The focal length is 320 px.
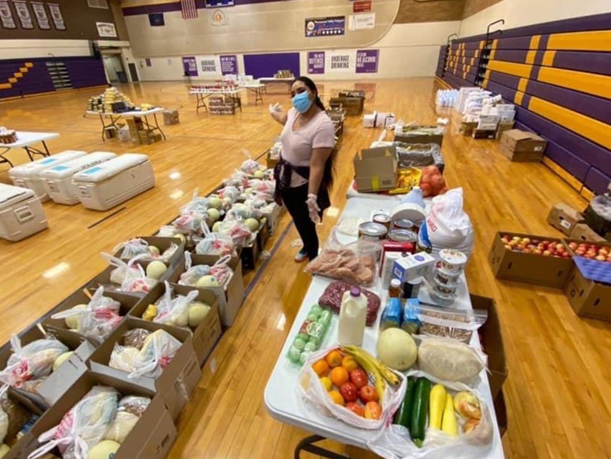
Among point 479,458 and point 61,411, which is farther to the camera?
point 61,411

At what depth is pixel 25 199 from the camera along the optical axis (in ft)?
10.4

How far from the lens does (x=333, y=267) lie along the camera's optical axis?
140cm

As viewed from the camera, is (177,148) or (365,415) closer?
(365,415)

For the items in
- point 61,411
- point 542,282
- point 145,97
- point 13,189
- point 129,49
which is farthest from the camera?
point 129,49

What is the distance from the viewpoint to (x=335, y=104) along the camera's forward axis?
8407 mm

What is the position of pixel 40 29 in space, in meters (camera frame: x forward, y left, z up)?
(14.02, 12.24, 9.21)

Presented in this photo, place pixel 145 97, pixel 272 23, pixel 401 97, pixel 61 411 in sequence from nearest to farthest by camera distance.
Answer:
pixel 61 411 < pixel 401 97 < pixel 145 97 < pixel 272 23

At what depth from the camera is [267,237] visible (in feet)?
10.2

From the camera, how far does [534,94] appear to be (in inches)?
205

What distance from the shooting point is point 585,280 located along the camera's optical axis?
7.10 feet

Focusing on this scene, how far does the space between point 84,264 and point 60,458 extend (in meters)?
2.03

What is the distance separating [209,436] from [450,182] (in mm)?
4054

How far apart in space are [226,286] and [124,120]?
875cm

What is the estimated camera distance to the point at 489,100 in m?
6.31

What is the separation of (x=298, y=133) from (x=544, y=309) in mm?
2076

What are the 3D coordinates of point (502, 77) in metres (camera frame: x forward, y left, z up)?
(6.70, -4.02, 3.11)

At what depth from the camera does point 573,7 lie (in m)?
4.36

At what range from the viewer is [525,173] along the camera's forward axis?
179 inches

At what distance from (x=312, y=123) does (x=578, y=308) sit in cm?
216

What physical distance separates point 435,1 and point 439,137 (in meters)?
14.1

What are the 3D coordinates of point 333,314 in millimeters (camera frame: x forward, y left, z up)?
(1239, -105, -331)

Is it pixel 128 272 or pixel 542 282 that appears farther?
pixel 542 282
